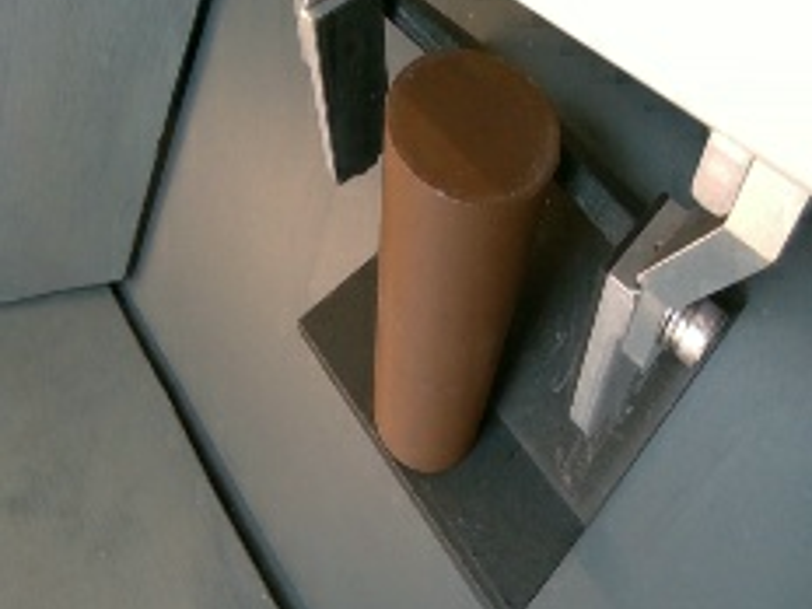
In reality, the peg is 0.037 m wide.
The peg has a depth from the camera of 0.123 m.
